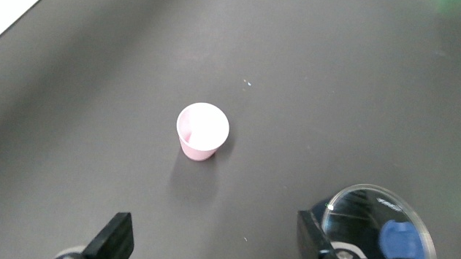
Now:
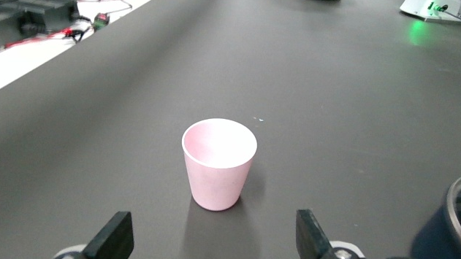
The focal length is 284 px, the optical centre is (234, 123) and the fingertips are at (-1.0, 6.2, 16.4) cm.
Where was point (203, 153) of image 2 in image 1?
[190, 135]
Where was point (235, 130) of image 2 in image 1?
[215, 116]
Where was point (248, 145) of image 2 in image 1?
[223, 131]
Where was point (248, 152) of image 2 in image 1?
[221, 135]
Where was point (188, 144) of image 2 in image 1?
[180, 125]
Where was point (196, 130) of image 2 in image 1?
[186, 115]
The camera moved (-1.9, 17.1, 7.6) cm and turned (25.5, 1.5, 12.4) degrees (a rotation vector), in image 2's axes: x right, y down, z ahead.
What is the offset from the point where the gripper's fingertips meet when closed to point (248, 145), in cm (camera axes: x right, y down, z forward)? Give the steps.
Same point in image 1: (223, 131)
Lens distortion: small
Without the rotation = (223, 131) rotated by (-25.5, -1.5, -12.4) degrees = (231, 271)
Parallax in y = 271 - 145 = 126 px
Pixels from centre = 271 - 123 = 148 px
Depth = (focal length × move down - pixels from centre × move ahead) / parallax = (284 × 17.1 - 148 × 7.6) / 126 = (4856.4 - 1124.8) / 126 = 3731.6 / 126 = 29.6 cm
Right of the camera = (x - centre x) × depth / focal length = (248 - 234) × 29.6 / 284 = 1.5 cm
Down from the camera = (y - centre y) × depth / focal length = (145 - 123) × 29.6 / 284 = 2.3 cm
Offset = (right, down, depth) - fingertips = (1.5, 2.3, 29.6) - (-1.0, 6.2, 16.4) = (2.5, -3.9, 13.2) cm
Would the fingertips close on that exact spot? no
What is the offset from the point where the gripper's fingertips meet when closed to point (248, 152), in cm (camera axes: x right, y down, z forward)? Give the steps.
Same point in image 1: (221, 135)
Lens distortion: small
Without the rotation = (221, 135) rotated by (-25.5, -1.5, -12.4) degrees = (230, 276)
Parallax in y = 276 - 152 = 124 px
Pixels from centre = 276 - 123 = 153 px
Depth = (focal length × move down - pixels from centre × move ahead) / parallax = (284 × 17.1 - 153 × 7.6) / 124 = (4856.4 - 1162.8) / 124 = 3693.6 / 124 = 29.8 cm
Right of the camera = (x - centre x) × depth / focal length = (248 - 234) × 29.8 / 284 = 1.5 cm
Down from the camera = (y - centre y) × depth / focal length = (152 - 123) × 29.8 / 284 = 3.0 cm
Offset = (right, down, depth) - fingertips = (1.5, 3.0, 29.8) - (-1.0, 6.2, 16.4) = (2.5, -3.2, 13.4) cm
Would the fingertips close on that exact spot? no
